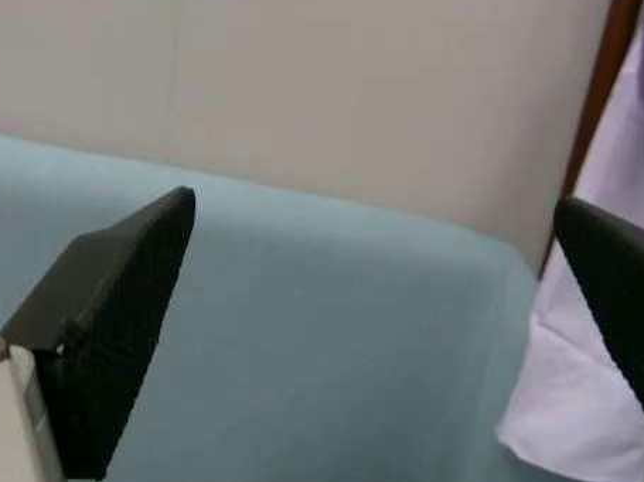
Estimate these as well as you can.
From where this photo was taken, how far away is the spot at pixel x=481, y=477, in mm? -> around 794 millimeters
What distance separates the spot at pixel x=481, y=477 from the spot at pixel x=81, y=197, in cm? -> around 71.2 centimeters
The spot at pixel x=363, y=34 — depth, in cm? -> around 68.7 centimeters
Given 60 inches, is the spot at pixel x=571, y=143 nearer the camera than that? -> yes
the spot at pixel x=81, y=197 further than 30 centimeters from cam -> yes
